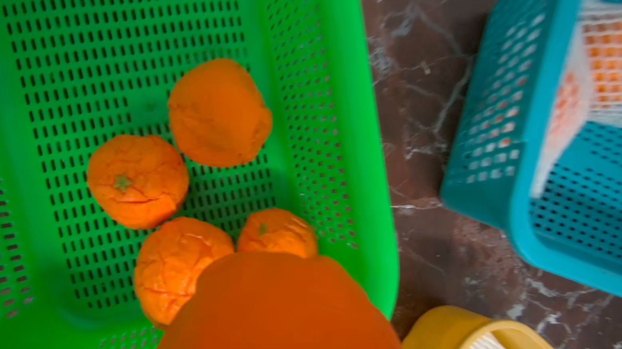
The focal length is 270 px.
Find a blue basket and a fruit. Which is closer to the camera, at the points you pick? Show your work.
Blue basket: at (587, 232), depth: about 29.3 cm
Fruit: at (221, 118), depth: about 16.0 cm
Comparison: 16.0 < 29.3
Answer: fruit
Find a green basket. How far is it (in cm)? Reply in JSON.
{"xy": [42, 63], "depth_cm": 19.6}
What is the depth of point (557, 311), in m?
0.30
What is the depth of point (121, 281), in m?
0.22
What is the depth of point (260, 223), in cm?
19.0
